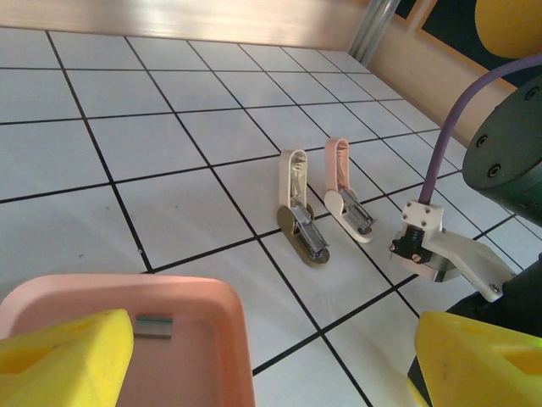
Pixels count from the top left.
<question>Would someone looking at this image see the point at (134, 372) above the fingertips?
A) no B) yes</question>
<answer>A</answer>
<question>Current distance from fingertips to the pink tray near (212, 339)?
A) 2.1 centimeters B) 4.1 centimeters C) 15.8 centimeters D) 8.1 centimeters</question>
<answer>C</answer>
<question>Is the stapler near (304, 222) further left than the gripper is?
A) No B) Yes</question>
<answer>A</answer>
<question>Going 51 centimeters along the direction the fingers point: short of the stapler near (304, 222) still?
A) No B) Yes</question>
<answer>A</answer>
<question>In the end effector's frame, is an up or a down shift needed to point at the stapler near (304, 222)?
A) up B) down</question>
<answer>B</answer>
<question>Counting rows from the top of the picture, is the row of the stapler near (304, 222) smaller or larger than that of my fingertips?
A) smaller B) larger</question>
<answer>A</answer>
